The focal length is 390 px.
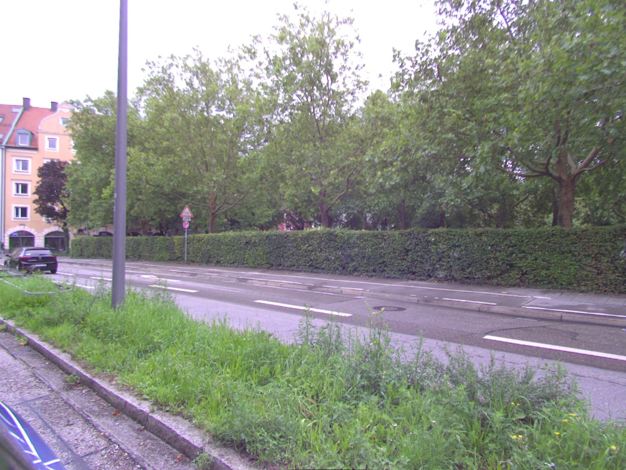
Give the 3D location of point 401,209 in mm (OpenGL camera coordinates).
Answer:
(11389, 3156, -49520)

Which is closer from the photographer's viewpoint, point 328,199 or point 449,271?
point 449,271

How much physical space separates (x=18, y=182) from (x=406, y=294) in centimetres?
6964

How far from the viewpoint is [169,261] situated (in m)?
27.4

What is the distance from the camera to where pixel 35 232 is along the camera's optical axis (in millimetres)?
62012

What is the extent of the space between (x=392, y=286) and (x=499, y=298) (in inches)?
144

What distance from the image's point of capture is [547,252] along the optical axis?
11.1m

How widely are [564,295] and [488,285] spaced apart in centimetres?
228

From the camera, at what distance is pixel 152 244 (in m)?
28.6

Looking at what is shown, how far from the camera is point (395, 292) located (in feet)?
38.0

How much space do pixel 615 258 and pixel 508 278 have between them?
280cm

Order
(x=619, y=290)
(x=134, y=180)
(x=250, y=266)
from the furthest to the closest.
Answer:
(x=134, y=180) > (x=250, y=266) > (x=619, y=290)

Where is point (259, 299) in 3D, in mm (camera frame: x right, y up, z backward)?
(-1479, -1721, -10856)

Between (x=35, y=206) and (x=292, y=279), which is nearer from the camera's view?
(x=292, y=279)

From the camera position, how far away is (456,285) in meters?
12.7

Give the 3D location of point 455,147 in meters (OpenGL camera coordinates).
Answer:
(5.39, 3.21, -14.48)

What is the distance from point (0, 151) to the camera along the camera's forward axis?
60.9 m

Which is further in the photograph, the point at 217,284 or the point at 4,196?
the point at 4,196

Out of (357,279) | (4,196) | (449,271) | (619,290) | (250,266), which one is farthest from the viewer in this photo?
(4,196)

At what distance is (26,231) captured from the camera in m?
61.6

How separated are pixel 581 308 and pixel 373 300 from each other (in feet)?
16.0

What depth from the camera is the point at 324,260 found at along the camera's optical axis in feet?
56.7

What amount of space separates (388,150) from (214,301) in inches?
359
